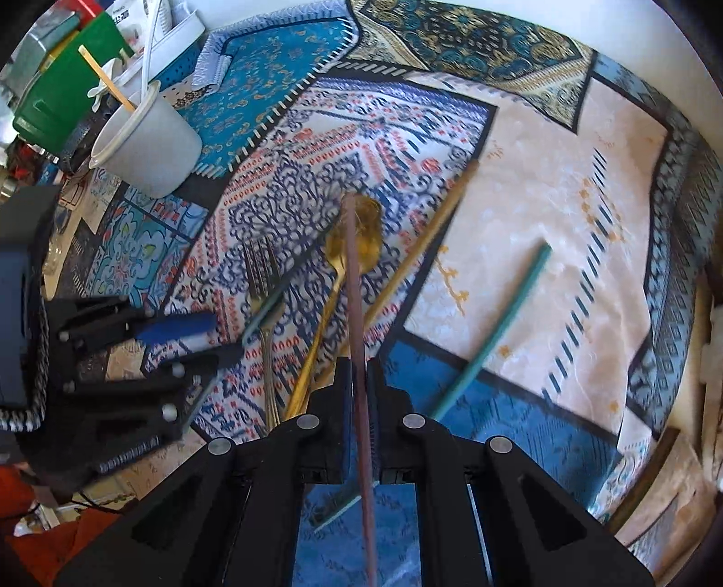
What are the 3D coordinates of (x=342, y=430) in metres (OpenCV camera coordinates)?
(-0.005, 0.040, 0.075)

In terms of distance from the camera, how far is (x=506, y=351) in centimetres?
14.1

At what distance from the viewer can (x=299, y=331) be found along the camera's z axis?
0.166 meters

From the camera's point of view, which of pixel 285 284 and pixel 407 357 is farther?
pixel 285 284

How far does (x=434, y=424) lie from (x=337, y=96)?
0.837ft

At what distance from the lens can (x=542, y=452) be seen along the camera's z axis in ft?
0.403

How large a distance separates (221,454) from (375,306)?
11.4 cm

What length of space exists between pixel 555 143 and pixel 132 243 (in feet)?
1.317

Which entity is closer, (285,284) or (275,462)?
(275,462)

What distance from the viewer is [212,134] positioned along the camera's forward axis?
22.6 cm

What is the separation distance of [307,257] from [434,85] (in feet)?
0.603

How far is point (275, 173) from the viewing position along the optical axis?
19.5 cm

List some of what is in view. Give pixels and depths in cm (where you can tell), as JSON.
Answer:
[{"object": "green bin", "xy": [66, 97]}, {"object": "gold spoon", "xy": [361, 235]}, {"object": "tan chopstick", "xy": [426, 243], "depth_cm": 15.9}, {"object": "teal chopstick", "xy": [499, 325], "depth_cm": 14.4}, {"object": "silver fork", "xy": [262, 279], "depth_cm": 17.8}, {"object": "brown chopstick", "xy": [353, 279], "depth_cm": 13.1}]

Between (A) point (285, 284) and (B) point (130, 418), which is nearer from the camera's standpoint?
(B) point (130, 418)

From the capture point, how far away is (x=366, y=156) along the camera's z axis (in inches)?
7.23

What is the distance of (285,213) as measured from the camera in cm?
18.6

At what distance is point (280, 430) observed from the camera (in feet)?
0.235

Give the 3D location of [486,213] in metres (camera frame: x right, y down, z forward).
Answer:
(0.078, -0.050, 0.157)
